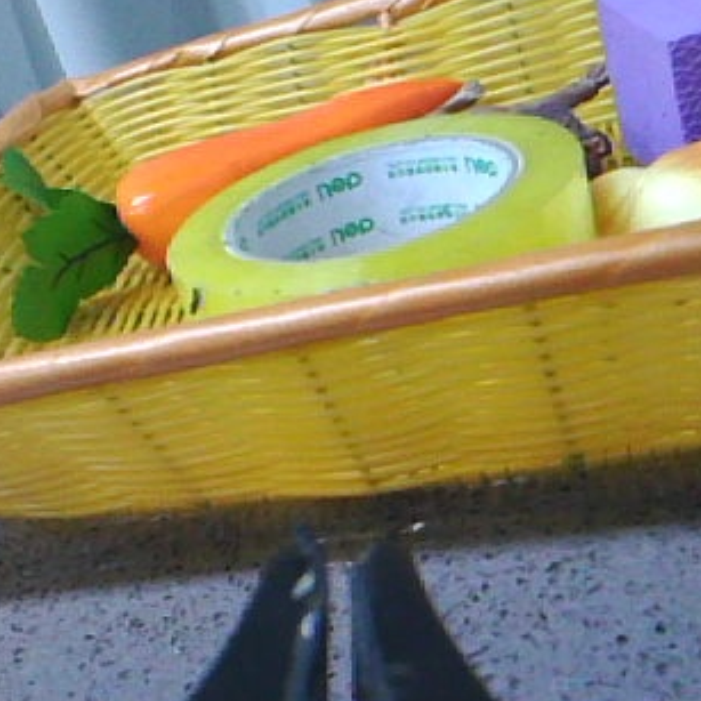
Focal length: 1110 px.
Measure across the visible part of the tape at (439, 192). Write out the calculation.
True size ≈ 11.0 cm
Opposite edges: (170, 250), (583, 162)
Size in pixels = √((583 - 170)² + (250 - 162)²) = 422 px
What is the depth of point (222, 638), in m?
0.24
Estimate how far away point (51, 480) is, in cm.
27.0
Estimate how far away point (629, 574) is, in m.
0.23
